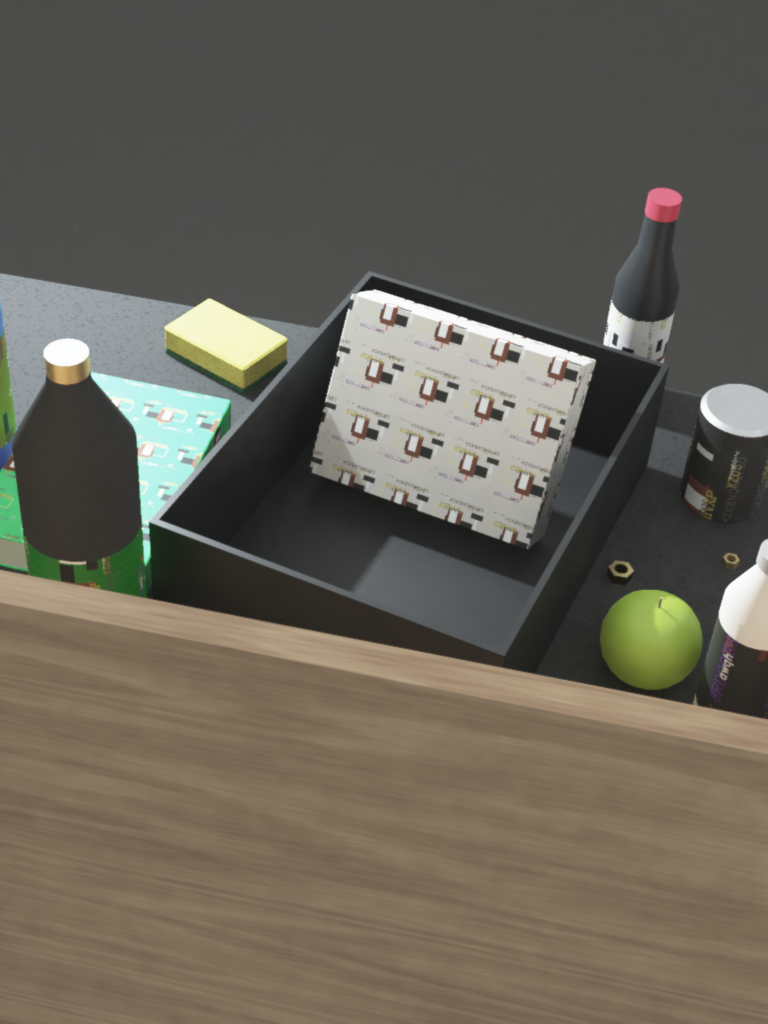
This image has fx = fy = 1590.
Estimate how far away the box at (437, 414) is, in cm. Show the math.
Actual size ≈ 21.8 cm
Edge pixels: (331, 381), (567, 456)
Size in pixels = √((567 − 331)² + (456 − 381)²) = 248 px
Distance from the camera = focal length × actual size / size in pixels = 1590 × 21.8 / 248 = 139.8 cm
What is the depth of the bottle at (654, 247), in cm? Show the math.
Actual size ≈ 16.0 cm
Edge pixels: (632, 353), (667, 189)
Size in pixels = √((667 − 632)² + (353 − 189)²) = 168 px
Distance from the camera = focal length × actual size / size in pixels = 1590 × 16.0 / 168 = 151.4 cm
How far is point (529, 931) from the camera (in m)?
0.817
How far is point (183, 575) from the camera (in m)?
1.263
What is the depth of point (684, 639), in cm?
125.8
